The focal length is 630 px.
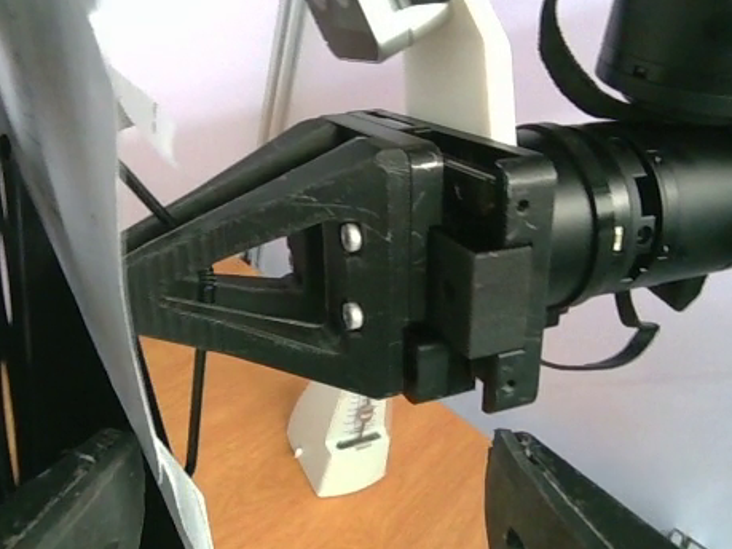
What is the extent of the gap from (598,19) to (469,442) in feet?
1.734

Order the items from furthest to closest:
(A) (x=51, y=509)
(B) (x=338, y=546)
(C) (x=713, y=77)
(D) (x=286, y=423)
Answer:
(D) (x=286, y=423) → (B) (x=338, y=546) → (C) (x=713, y=77) → (A) (x=51, y=509)

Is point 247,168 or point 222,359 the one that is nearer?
point 247,168

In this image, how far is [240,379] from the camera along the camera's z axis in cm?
82.9

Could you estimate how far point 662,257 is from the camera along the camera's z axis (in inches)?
7.59

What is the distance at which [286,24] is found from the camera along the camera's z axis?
0.858 metres

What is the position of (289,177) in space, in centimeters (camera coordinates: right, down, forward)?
(-2.0, -2.4, 15.6)

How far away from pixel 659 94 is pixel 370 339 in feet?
0.349

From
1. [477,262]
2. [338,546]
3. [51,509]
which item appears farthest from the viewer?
[338,546]

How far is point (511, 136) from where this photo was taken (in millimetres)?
164

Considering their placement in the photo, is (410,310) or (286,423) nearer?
(410,310)

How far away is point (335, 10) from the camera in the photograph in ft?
0.510

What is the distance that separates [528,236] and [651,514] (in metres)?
0.805

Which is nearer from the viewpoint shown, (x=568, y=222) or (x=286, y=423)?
(x=568, y=222)

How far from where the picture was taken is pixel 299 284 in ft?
0.621

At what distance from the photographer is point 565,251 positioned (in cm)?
17.7

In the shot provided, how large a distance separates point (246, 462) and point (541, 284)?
0.643 m

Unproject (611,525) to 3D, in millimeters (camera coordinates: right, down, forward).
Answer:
(25, 26, 68)

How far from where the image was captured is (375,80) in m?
0.833

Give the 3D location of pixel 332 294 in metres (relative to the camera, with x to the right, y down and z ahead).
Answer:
(-0.009, 0.005, 0.164)

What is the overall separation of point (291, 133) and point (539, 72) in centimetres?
60.3

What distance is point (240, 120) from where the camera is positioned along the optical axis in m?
0.903
